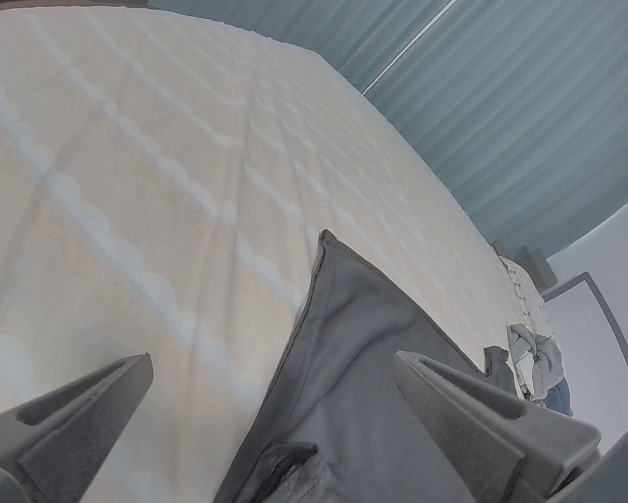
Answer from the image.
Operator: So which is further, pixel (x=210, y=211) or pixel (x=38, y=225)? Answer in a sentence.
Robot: Pixel (x=210, y=211) is more distant.
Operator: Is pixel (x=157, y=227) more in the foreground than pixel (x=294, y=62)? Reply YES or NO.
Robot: YES.
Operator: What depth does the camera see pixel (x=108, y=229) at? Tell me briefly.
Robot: Roughly 0.119 m from the viewpoint.
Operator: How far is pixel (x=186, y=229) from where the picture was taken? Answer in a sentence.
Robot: It's roughly 0.158 m from the lens.
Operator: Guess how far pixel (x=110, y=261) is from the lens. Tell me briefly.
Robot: About 0.113 m from the camera.
